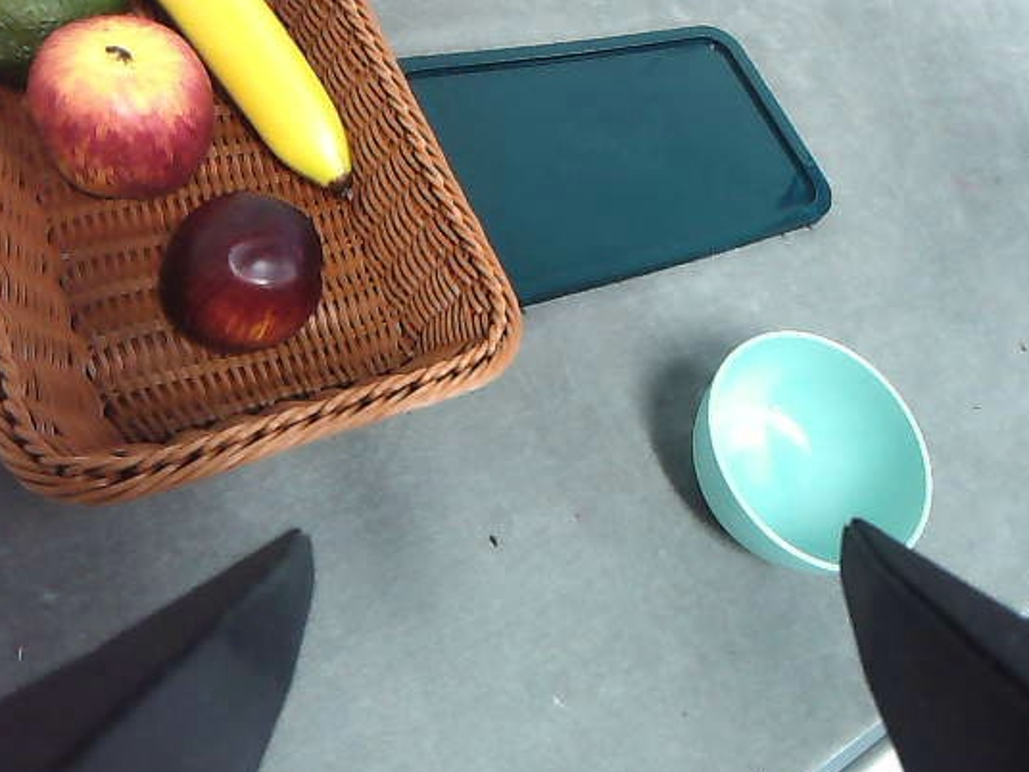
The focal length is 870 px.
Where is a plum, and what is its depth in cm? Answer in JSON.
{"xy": [240, 271], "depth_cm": 33.3}
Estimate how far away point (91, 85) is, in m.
0.337
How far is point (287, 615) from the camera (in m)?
0.112
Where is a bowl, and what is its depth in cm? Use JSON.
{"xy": [814, 448], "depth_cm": 46.8}
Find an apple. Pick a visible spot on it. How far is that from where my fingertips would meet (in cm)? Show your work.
Where the fingertips would meet: pixel (587, 548), depth: about 12.3 cm
Apple: pixel (123, 100), depth: about 34.0 cm
Forward = object depth - fingertip depth = 34.0 - 12.3 = 21.7 cm
Right of the fingertips: about -17.8 cm
Down from the fingertips: about -12.2 cm
Distance = sqrt(forward^2 + right^2 + down^2) = sqrt(21.7^2 + (-17.8)^2 + (-12.2)^2) = 30.6 cm
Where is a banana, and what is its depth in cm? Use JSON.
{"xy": [212, 12], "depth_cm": 39.3}
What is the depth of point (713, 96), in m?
0.582
